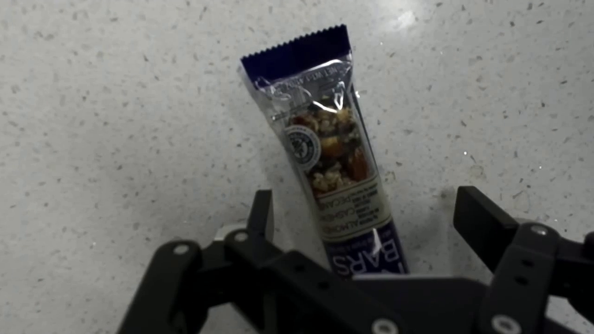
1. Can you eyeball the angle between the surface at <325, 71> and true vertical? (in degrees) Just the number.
79
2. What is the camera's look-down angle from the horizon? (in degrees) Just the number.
78
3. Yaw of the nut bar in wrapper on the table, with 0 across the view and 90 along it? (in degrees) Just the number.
74
